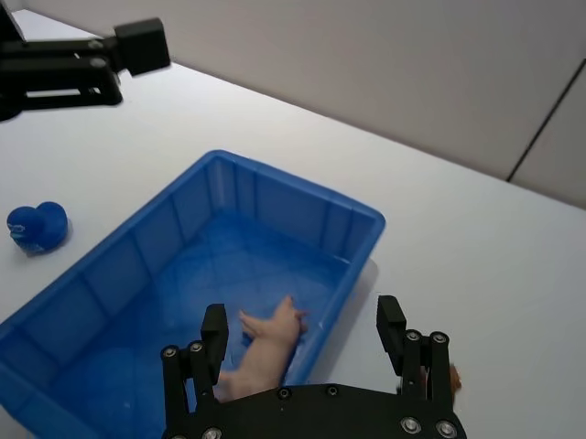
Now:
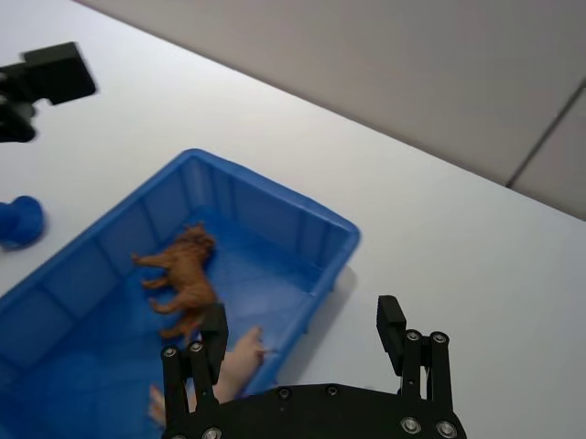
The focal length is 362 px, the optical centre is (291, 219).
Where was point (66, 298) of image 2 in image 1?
[102, 293]
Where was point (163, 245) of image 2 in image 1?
[188, 245]
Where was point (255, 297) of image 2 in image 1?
[282, 290]
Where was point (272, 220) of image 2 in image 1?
[295, 216]
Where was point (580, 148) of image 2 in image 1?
[575, 142]
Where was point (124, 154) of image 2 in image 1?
[140, 163]
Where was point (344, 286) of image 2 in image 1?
[368, 278]
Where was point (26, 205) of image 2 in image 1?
[51, 210]
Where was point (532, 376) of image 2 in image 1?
[555, 352]
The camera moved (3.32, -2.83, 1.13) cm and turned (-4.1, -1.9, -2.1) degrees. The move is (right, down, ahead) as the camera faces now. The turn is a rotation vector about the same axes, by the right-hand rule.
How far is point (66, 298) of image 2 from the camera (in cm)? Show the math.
Match in image 1: (102, 293)
Lens distortion: small
Without the rotation = (102, 293) rotated by (4.1, 1.9, 2.1) degrees = (117, 259)
Parallax in x = 117 - 66 = 51 px
Pixels from centre = 117 - 291 = -174 px
Depth = (focal length * move right - pixels from centre * move ahead) / parallax = (362 * 3.32 - (-174) * 1.13) / 51 = (1201.84 - (-196.62)) / 51 = 1398.46 / 51 = 27.4 cm
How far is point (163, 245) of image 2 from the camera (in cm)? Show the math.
Match in image 1: (188, 245)
Lens distortion: small
Without the rotation = (188, 245) rotated by (4.1, 1.9, 2.1) degrees = (201, 215)
Parallax in x = 201 - 163 = 38 px
Pixels from centre = 201 - 291 = -90 px
Depth = (focal length * move right - pixels from centre * move ahead) / parallax = (362 * 3.32 - (-90) * 1.13) / 38 = (1201.84 - (-101.7)) / 38 = 1303.54 / 38 = 34.3 cm
